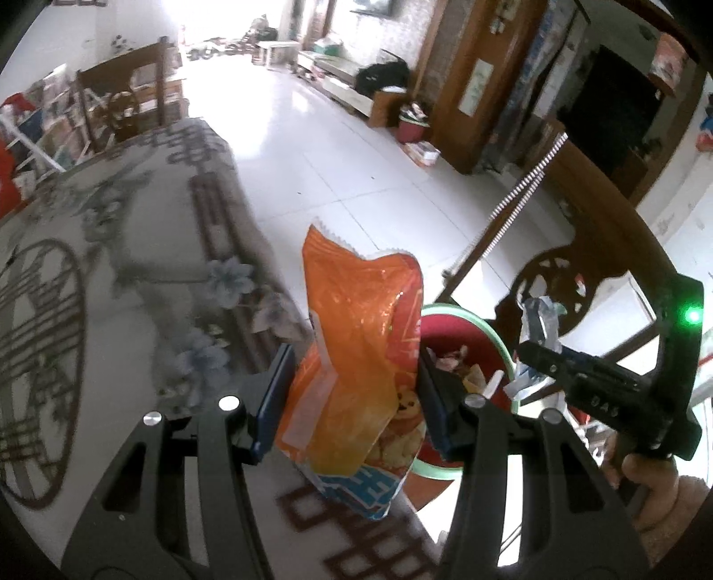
The actual distance between the surface at <318, 298> and the surface at <263, 122> is close to 248.5 centimeters.
The distance from the camera to the surface at <326, 293> comes out to 10.0 centimeters.
Taking depth into account, the surface at <326, 293> and the surface at <439, 331> are 36.8 centimeters apart.
In this image, the surface at <528, 247> is behind the surface at <439, 331> by roughly 128.1 centimeters.
